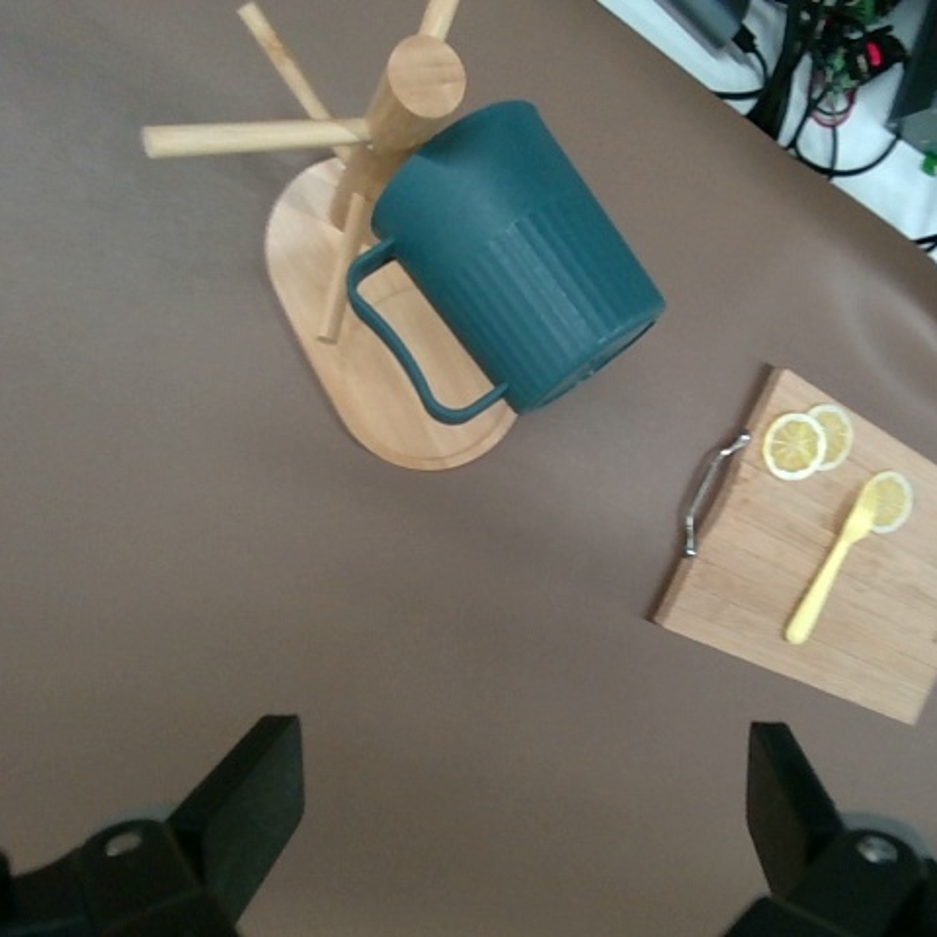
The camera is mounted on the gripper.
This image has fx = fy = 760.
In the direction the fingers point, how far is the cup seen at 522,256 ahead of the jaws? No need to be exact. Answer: Approx. 12 cm.
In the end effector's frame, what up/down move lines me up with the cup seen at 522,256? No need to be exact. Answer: Up: 13 cm.
